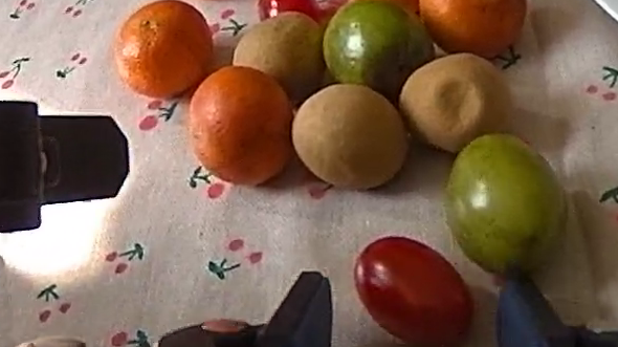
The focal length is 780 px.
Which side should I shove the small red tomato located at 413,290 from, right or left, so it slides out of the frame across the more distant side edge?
Right
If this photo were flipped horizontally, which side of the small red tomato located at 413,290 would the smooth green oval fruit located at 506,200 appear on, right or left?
Left
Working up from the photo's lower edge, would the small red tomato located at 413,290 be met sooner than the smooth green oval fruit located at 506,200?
Yes
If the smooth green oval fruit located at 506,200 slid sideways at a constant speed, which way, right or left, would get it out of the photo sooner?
Right
